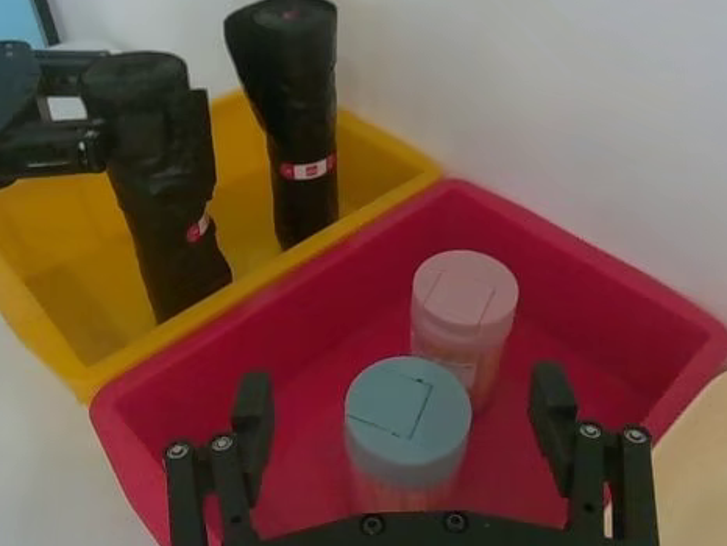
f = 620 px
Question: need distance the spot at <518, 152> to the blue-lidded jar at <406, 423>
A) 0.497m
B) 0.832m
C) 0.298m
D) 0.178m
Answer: D

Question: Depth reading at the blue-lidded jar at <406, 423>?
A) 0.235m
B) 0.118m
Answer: A

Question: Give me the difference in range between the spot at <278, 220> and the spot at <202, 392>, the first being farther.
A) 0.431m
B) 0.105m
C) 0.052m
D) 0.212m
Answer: B

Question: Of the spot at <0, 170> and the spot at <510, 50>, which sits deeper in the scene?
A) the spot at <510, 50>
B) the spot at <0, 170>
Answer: A

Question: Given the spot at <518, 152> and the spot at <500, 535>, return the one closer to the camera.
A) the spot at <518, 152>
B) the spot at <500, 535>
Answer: B

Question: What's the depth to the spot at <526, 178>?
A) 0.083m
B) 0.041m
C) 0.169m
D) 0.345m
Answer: D

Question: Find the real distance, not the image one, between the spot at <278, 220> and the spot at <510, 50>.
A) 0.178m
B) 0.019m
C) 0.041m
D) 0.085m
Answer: A

